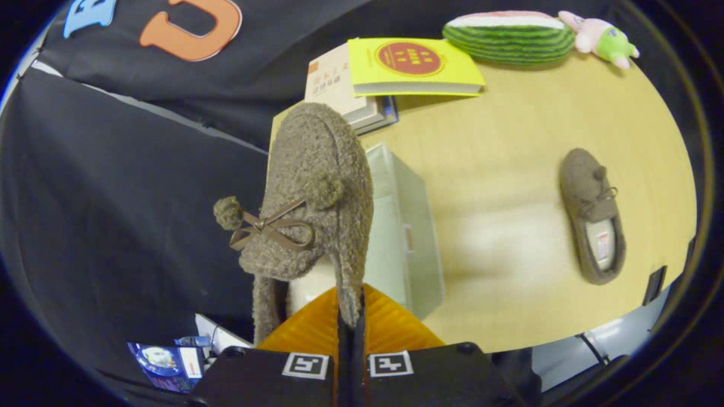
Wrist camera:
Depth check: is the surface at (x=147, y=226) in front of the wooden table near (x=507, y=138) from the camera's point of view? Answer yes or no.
No.
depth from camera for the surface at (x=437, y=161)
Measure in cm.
It's 46.1 cm away.
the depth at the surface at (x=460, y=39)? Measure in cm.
37.6 cm.
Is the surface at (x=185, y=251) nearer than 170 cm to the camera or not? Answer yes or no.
Yes.
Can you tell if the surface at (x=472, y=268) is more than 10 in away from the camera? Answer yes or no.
Yes.
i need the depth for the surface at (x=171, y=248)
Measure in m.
About 0.767 m.
